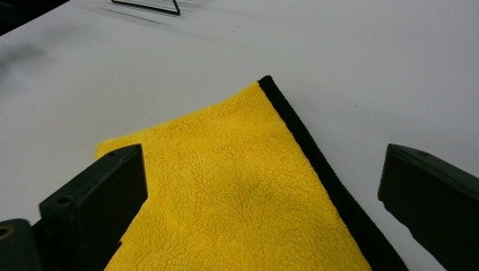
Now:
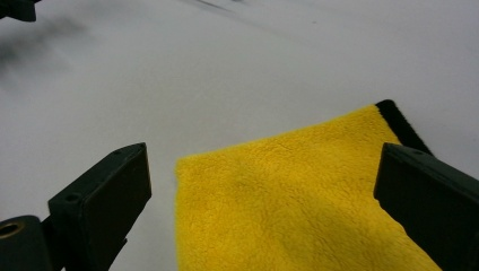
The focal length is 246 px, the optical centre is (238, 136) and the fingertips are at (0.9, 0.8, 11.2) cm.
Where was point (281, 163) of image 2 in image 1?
[183, 137]
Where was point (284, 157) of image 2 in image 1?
[185, 133]
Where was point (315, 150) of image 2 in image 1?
[212, 125]
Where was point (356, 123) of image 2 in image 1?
[244, 98]
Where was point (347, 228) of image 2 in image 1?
[224, 180]
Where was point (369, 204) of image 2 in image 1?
[247, 160]
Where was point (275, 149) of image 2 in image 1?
[178, 127]
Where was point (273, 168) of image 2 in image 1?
[176, 142]
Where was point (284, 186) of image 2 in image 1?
[181, 155]
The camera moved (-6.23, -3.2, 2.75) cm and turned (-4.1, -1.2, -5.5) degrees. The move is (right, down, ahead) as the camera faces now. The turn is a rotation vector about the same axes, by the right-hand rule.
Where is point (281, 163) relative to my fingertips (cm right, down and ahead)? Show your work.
In image 1: (183, 137)
Lens distortion: small
Without the rotation = (183, 137) rotated by (4.1, 1.2, 5.5) degrees = (189, 114)
Shift in x = 189 - 281 = -92 px
Pixels from centre = 189 - 238 = -49 px
Depth = (focal length * move right - pixels from centre * move ahead) / shift = (246 * (-6.23) - (-49) * 2.75) / (-92) = (-1532.58 - (-134.75)) / (-92) = -1397.83 / (-92) = 15.2 cm
Right of the camera = (x - centre x) * depth / focal length = (281 - 238) * 15.2 / 246 = 2.7 cm
Down from the camera = (y - centre y) * depth / focal length = (163 - 136) * 15.2 / 246 = 1.7 cm
From the fingertips = (right, down, depth) - fingertips = (2.7, 1.7, 15.2) - (0.9, 0.8, 11.2) = (1.8, 0.9, 4.0) cm
Would the fingertips close on that exact spot? no
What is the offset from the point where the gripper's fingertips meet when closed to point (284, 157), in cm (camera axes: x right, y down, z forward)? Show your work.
In image 1: (185, 133)
Lens distortion: small
Without the rotation = (185, 133) rotated by (4.1, 1.2, 5.5) degrees = (192, 111)
Shift in x = 192 - 284 = -92 px
Pixels from centre = 192 - 238 = -46 px
Depth = (focal length * move right - pixels from centre * move ahead) / shift = (246 * (-6.23) - (-46) * 2.75) / (-92) = (-1532.58 - (-126.5)) / (-92) = -1406.08 / (-92) = 15.3 cm
Right of the camera = (x - centre x) * depth / focal length = (284 - 238) * 15.3 / 246 = 2.9 cm
Down from the camera = (y - centre y) * depth / focal length = (157 - 136) * 15.3 / 246 = 1.3 cm
From the fingertips = (right, down, depth) - fingertips = (2.9, 1.3, 15.3) - (0.9, 0.8, 11.2) = (2.0, 0.5, 4.1) cm
Would the fingertips close on that exact spot? no
